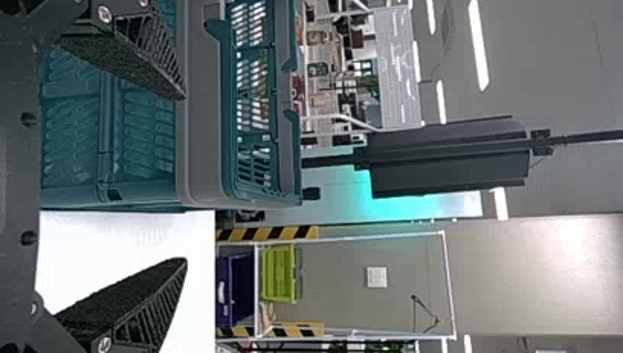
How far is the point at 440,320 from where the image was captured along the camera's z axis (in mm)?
2036

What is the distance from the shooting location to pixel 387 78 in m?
1.778

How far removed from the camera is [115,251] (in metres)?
0.484

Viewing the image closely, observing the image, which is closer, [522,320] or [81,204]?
[81,204]

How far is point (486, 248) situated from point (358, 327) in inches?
37.45

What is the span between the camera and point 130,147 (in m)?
0.350

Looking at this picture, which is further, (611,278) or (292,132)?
(611,278)

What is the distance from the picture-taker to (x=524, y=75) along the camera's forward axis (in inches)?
126.78

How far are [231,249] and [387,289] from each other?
105.9 cm

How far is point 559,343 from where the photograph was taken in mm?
2789

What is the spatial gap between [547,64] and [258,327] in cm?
320.7

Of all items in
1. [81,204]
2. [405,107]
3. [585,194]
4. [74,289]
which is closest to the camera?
[81,204]

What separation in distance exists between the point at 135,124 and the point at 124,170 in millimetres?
50

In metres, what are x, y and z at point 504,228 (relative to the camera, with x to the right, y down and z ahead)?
(1.206, 0.325, 2.039)

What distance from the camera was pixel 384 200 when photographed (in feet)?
7.419

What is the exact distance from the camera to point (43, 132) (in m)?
0.376

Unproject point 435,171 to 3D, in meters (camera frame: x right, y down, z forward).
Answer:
(0.579, -0.021, 1.532)

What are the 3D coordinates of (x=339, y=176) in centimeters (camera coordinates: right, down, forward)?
(19.8, 0.0, 232.7)

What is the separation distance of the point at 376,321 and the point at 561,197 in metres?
1.871

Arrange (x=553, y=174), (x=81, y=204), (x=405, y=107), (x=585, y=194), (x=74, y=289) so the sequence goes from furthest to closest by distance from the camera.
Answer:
(x=553, y=174) > (x=585, y=194) > (x=405, y=107) > (x=74, y=289) > (x=81, y=204)

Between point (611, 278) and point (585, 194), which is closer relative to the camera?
point (611, 278)

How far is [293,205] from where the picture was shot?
1.891 ft

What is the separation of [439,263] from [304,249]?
880 millimetres
